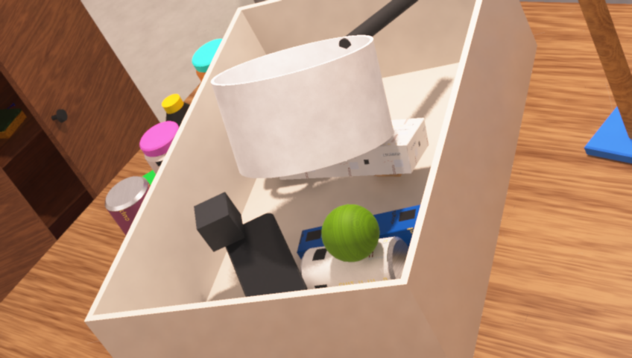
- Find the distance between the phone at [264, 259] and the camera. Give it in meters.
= 1.51
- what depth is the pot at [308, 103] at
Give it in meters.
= 1.41
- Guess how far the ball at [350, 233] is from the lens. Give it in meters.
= 1.41
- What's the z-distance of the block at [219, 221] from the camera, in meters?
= 1.52
